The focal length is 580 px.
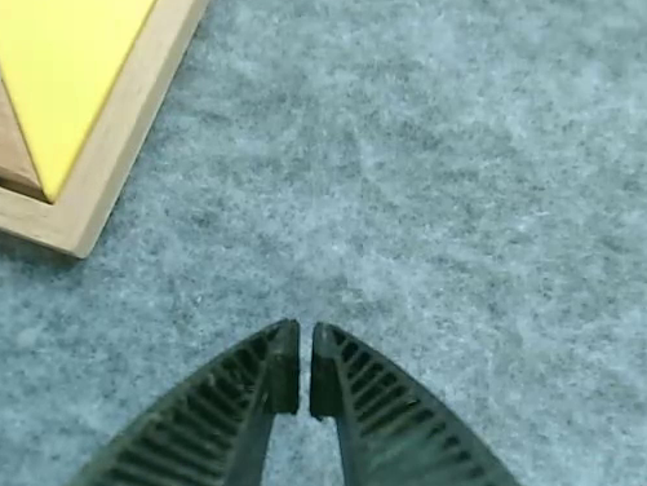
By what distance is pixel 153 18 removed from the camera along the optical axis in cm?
15.7

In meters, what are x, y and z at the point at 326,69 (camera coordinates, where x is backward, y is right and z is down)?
(-0.162, 0.001, -0.049)

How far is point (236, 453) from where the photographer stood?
0.289 feet

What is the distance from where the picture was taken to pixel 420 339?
144 mm

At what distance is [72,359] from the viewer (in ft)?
0.475

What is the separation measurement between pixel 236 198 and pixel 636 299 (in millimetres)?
104

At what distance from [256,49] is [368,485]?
0.405 ft

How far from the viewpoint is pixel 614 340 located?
14.2 cm

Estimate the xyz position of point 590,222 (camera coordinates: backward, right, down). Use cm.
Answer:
(-14.8, 6.9, -0.5)

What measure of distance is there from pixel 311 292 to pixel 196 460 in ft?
0.215

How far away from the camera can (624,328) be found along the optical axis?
14.2cm

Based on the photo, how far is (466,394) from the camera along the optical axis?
14.1 centimetres

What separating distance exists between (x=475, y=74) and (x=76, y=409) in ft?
0.440

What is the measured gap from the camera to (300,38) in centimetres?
16.4

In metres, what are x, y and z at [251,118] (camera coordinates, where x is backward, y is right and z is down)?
(-0.159, -0.020, -0.034)

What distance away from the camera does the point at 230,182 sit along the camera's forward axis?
0.508 feet

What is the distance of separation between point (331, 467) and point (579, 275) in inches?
3.01

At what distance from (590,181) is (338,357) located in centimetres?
8.7
